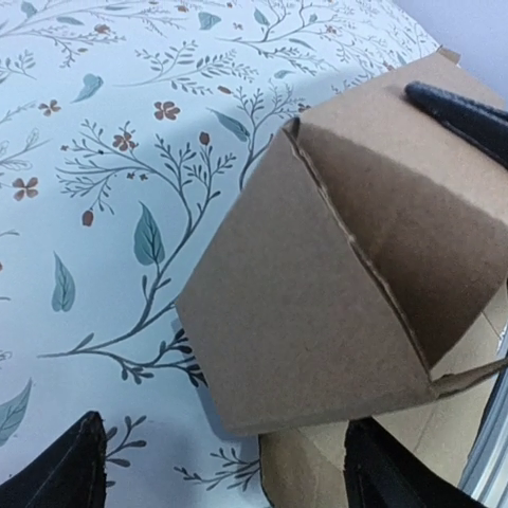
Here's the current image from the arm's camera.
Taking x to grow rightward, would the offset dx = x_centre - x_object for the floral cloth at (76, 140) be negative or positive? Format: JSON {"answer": "positive"}
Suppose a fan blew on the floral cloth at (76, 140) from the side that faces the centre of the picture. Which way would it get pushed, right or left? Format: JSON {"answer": "left"}
